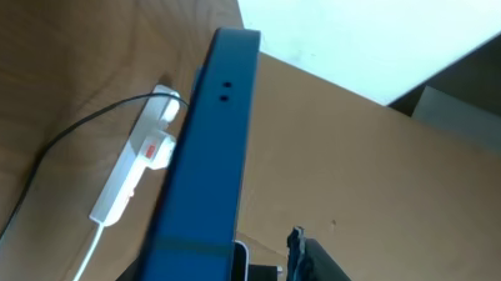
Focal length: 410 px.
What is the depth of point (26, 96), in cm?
31.7
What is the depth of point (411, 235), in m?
0.867
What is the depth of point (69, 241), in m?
0.518
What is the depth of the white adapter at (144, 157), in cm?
57.4
